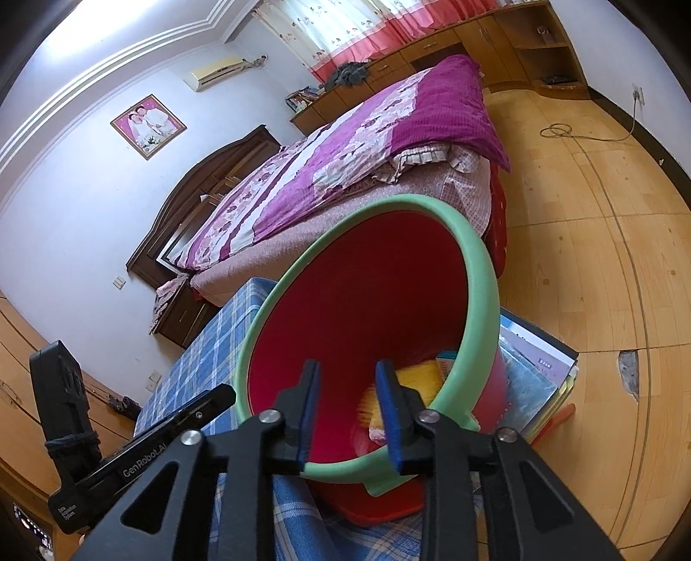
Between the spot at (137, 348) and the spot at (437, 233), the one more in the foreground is the spot at (437, 233).
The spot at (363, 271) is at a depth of 30.5cm.
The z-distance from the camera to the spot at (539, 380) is 26.8cm.
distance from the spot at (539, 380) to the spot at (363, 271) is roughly 27.3cm
